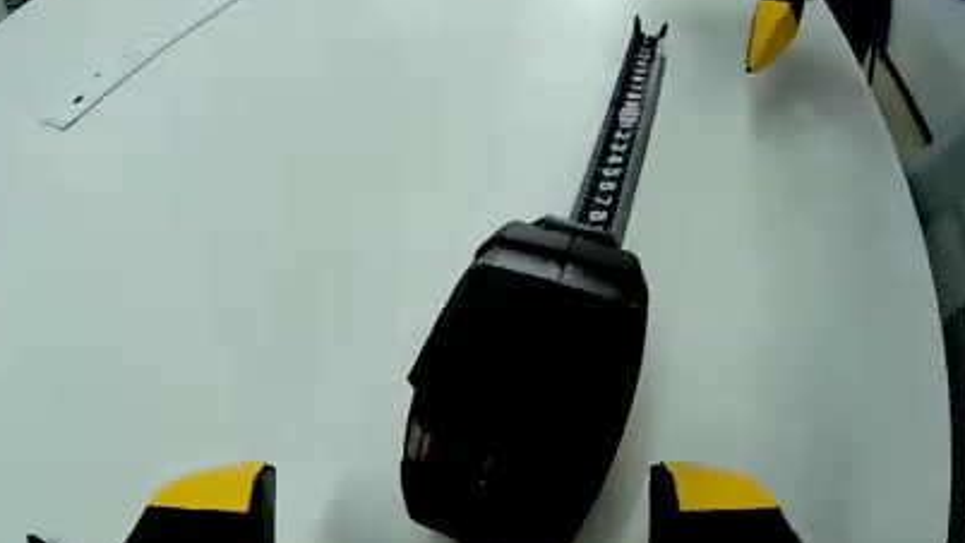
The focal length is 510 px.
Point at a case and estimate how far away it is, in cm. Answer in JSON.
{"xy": [531, 388], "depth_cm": 8.9}
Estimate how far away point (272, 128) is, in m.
0.26
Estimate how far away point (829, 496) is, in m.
0.14
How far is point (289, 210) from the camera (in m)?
0.22
